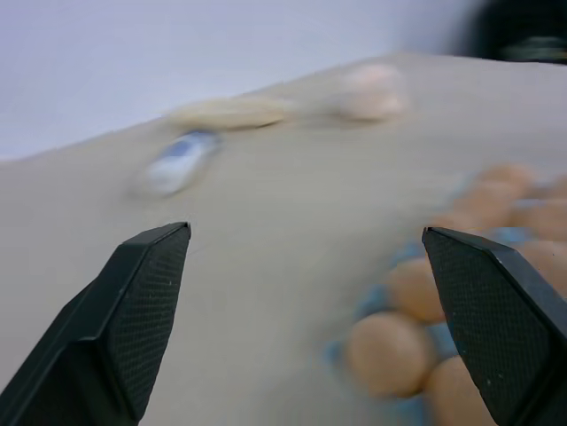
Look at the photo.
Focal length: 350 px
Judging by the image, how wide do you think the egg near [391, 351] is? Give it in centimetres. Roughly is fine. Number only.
4
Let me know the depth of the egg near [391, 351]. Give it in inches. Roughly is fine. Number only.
6
